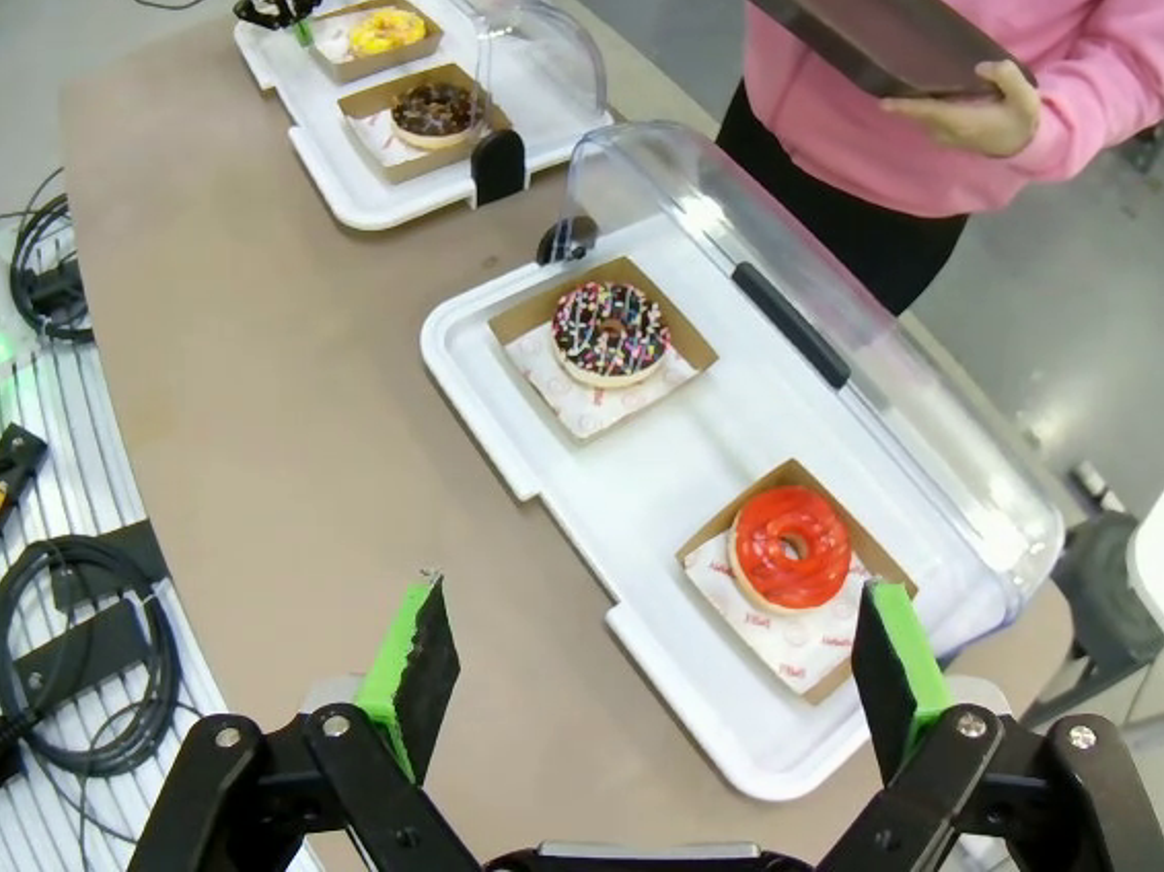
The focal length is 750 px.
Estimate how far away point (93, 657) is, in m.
0.518
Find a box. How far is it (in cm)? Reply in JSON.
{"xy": [790, 471], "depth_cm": 55.6}
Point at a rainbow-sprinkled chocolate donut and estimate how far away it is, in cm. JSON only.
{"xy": [611, 336], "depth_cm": 58.6}
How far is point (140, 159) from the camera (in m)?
0.657
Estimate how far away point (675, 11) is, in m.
2.677
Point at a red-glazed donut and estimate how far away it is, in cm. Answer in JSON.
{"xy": [790, 552], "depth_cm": 52.5}
